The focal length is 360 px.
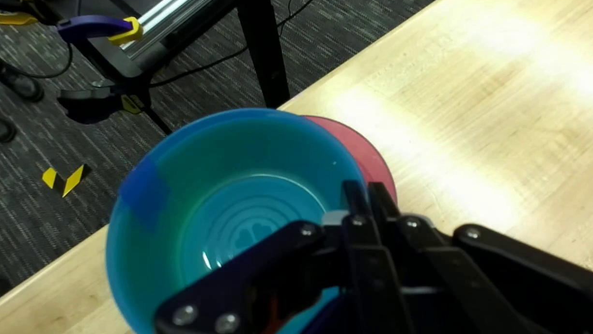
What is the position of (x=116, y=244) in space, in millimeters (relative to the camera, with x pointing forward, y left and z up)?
(172, 86, -37)

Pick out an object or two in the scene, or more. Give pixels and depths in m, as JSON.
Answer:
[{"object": "teal bowl", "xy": [233, 205], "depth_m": 0.207}]

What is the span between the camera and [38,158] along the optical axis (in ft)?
4.634

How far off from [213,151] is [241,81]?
1.314 m

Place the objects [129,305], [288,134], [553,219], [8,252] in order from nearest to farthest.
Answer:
[129,305] → [288,134] → [553,219] → [8,252]

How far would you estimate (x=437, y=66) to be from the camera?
30.1 cm

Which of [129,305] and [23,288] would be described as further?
[23,288]

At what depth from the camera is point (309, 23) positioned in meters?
1.535

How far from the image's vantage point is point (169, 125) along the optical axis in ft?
4.626

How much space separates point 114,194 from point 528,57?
53.40 inches

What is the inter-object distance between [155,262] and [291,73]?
1335 millimetres

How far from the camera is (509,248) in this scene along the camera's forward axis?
0.109 m

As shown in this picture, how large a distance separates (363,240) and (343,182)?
57 mm

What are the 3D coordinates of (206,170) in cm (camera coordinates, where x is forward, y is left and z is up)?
(20.4, 5.2, -0.2)

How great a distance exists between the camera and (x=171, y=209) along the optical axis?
0.648 feet

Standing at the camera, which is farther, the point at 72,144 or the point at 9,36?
the point at 9,36

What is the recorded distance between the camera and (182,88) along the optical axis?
1.467 meters

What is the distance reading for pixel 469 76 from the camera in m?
0.295
